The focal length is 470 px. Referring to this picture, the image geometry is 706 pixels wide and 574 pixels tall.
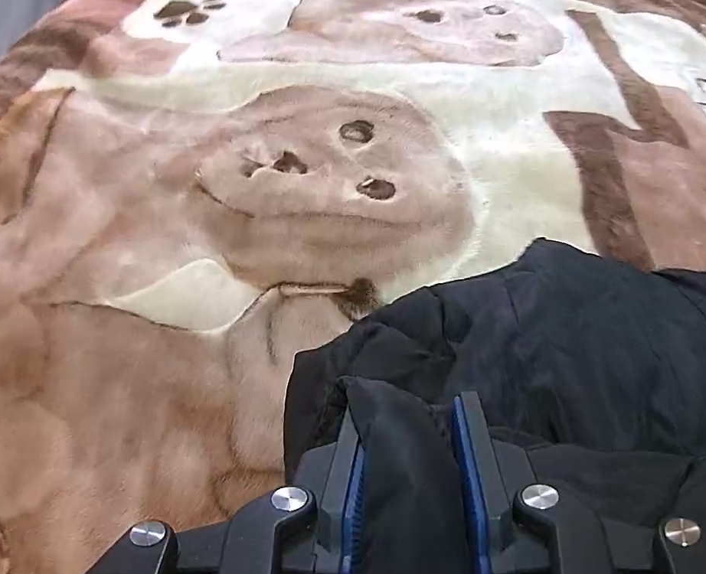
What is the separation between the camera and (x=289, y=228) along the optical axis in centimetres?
36.0

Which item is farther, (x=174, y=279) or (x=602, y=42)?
(x=602, y=42)

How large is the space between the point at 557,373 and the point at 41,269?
14.86 inches

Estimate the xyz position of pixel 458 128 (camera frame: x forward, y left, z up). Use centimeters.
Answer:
(43.9, -10.1, 15.6)

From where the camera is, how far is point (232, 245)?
1.165ft

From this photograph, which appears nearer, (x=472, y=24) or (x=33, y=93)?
(x=33, y=93)

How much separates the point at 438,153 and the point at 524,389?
272 millimetres

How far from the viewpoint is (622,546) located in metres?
0.06

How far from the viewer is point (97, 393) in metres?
0.28

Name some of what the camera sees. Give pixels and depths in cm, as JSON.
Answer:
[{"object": "black padded jacket", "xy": [651, 353], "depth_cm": 20.9}, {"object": "plush blanket", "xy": [191, 224], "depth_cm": 36.5}]

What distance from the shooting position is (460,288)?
259 millimetres

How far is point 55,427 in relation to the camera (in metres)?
0.27

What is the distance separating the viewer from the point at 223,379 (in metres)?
0.30

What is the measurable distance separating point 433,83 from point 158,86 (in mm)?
318

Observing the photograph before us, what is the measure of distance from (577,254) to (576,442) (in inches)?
4.97

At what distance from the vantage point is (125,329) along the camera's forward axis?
1.009ft

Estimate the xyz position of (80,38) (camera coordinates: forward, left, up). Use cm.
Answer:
(51.8, 39.9, 34.3)

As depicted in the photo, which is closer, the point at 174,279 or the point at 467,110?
the point at 174,279
